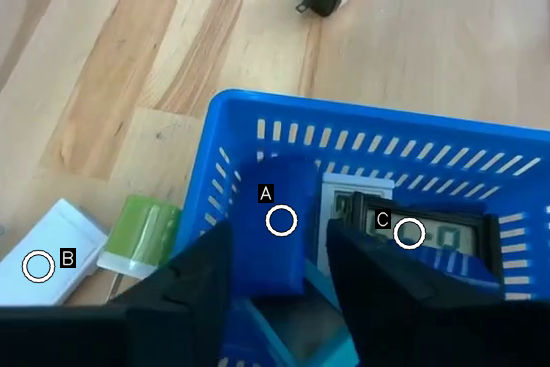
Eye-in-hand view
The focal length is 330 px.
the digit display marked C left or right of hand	right
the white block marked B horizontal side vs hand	left
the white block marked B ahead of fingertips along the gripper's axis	33 millimeters
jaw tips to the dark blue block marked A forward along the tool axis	29 millimeters
